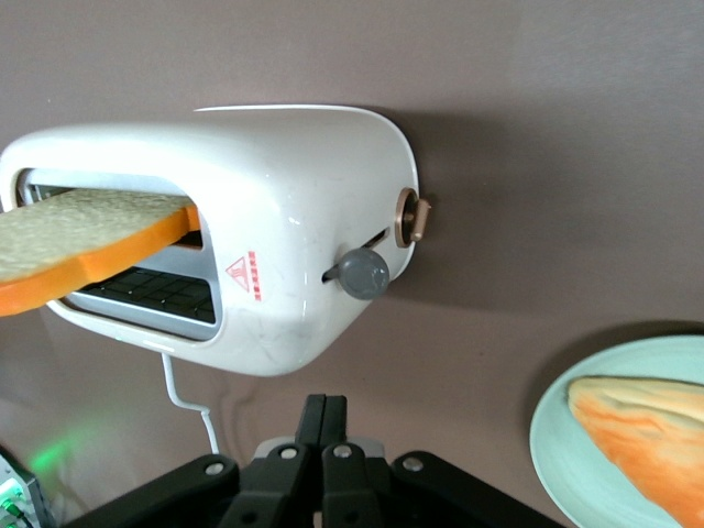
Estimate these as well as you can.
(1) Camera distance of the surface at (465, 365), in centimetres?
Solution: 34.7 cm
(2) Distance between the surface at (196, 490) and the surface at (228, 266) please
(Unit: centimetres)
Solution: 11.1 cm
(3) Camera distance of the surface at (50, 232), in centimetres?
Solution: 20.5 cm
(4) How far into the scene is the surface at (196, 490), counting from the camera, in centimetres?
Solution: 9.4 cm
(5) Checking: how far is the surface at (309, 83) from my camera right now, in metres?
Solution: 0.317 m
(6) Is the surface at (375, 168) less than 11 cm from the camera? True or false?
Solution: False
